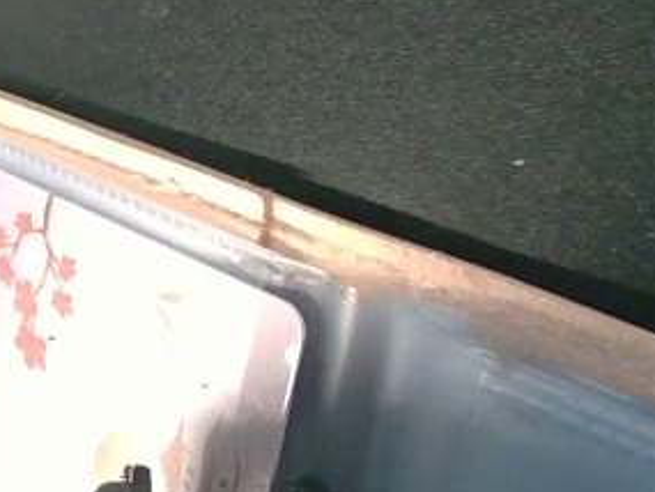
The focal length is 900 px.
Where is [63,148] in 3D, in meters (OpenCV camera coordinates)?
(-0.033, -0.012, 0.110)

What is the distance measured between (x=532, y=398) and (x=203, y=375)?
3.6 centimetres

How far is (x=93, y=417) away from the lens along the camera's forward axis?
0.365ft

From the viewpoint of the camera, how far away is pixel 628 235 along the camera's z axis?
80 millimetres

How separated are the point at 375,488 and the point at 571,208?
1.34 inches

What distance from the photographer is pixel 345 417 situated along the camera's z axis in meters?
0.09

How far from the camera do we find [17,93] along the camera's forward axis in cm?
11.6

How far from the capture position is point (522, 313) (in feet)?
0.27

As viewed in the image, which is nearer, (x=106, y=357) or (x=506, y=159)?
(x=506, y=159)

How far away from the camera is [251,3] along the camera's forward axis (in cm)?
9.5

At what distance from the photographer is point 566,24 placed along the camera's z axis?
3.14 inches

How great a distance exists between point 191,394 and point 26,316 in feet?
0.10

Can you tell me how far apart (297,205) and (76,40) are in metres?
0.04

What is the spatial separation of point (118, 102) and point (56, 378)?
0.04 meters

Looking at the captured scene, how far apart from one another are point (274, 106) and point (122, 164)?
0.071ft

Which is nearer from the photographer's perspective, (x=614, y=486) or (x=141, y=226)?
(x=614, y=486)

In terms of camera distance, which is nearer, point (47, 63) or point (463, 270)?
point (463, 270)

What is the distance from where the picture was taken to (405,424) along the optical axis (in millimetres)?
90

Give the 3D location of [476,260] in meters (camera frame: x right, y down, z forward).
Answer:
(0.014, 0.001, 0.087)

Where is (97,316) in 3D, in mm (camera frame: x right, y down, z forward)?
(-28, 9, 108)

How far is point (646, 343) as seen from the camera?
7.8 centimetres
